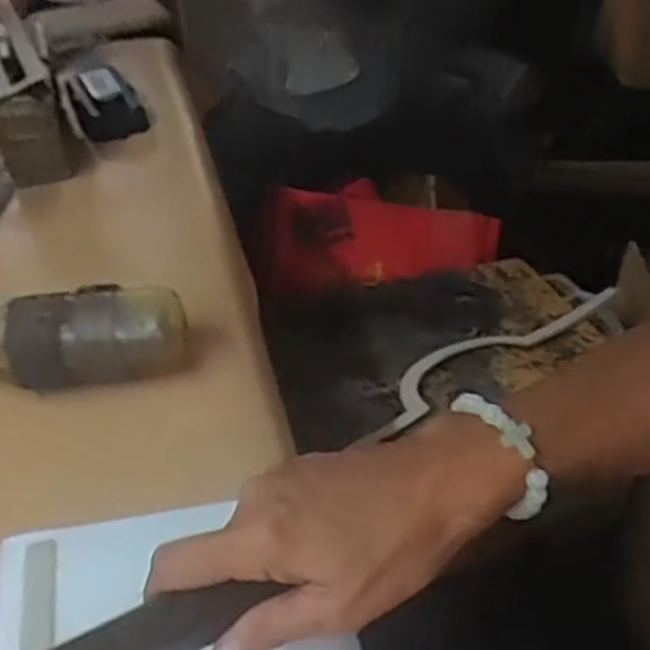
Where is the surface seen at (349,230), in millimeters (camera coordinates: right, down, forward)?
(28, -99, 873)

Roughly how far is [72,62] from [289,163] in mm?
266

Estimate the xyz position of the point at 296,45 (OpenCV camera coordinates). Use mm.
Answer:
(-25, -263, 802)

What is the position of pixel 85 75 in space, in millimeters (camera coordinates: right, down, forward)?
(-194, -198, 686)

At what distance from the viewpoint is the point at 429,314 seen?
2.491 ft

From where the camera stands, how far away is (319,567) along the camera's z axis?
268 mm

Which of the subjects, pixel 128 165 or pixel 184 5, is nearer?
pixel 128 165

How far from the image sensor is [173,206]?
2.034ft

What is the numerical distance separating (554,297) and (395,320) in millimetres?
165

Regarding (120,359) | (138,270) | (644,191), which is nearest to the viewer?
(120,359)

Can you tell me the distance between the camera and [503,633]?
0.746 meters

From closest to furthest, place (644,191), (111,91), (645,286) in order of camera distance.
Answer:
1. (111,91)
2. (645,286)
3. (644,191)

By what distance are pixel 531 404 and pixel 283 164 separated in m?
0.658

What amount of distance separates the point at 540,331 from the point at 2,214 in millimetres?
458

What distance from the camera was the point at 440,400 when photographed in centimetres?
64.4

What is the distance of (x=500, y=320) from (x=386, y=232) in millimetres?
190

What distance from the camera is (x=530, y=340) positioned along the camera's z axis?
71.7 cm

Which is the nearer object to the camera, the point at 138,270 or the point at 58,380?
the point at 58,380

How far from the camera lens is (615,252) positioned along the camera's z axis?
1383mm

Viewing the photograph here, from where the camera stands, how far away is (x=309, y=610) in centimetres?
27.2

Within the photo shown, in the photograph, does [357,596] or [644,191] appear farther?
[644,191]

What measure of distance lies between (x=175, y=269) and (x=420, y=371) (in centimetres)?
22.5

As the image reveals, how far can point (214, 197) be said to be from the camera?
64.4cm
